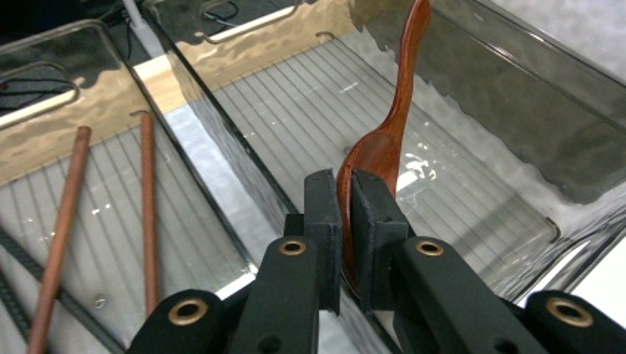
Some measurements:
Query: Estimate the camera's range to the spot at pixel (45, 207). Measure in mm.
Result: Approx. 205 millimeters
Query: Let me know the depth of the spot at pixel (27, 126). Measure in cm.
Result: Approx. 20.9 centimeters
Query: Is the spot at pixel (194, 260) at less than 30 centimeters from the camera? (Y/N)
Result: Y
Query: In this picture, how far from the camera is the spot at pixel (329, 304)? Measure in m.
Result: Approx. 0.081 meters
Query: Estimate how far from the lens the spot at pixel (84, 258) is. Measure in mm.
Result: Approx. 189 millimeters
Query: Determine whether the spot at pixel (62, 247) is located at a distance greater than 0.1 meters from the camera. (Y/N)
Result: Y
